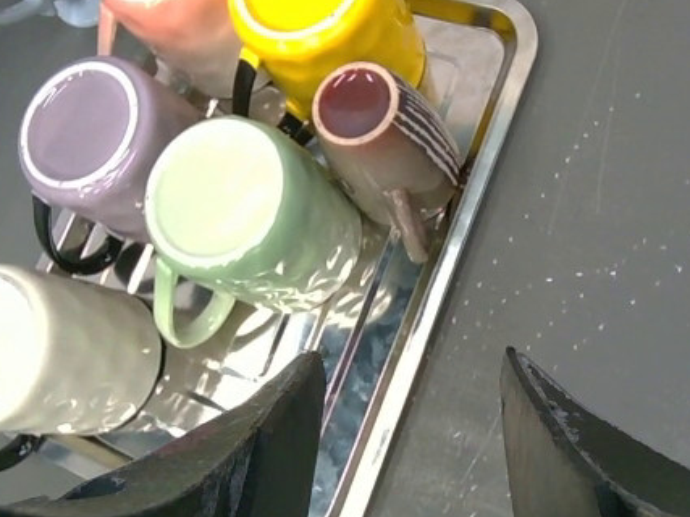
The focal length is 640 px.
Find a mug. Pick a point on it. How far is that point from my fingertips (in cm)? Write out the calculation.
Where the fingertips would meet: at (412, 366), depth ≈ 14.9 cm
Mug: at (251, 222), depth ≈ 28.4 cm
Ahead = object depth - fingertip depth = 28.4 - 14.9 = 13.5 cm
Right of the fingertips ≈ -7.6 cm
Down from the fingertips ≈ -4.6 cm
Straight-line distance = √(ahead² + right² + down²) = √(13.5² + (-7.6)² + (-4.6)²) = 16.2 cm
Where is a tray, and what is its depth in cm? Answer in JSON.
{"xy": [372, 332], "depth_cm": 35.3}
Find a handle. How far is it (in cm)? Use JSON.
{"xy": [186, 338], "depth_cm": 35.2}
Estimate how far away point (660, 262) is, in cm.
32.7
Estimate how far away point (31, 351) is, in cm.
29.9
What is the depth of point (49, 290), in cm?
31.5
